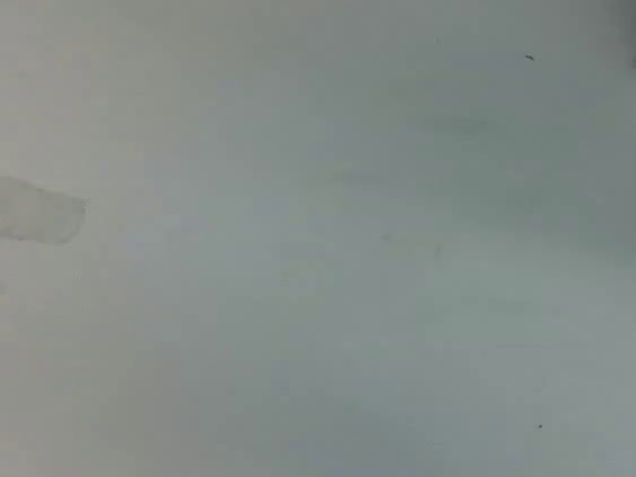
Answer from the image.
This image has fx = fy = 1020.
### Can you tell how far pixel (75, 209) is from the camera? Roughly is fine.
28 centimetres.

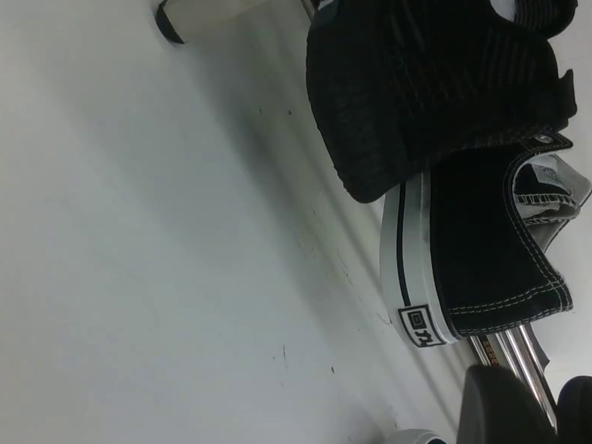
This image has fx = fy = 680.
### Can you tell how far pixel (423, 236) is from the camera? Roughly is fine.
34 centimetres.

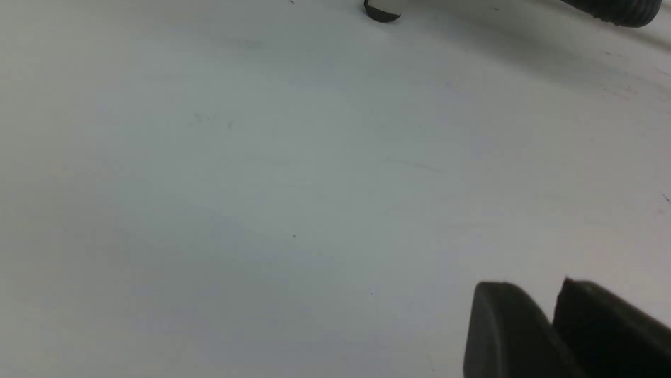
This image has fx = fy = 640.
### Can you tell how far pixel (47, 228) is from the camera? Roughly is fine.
22 centimetres.

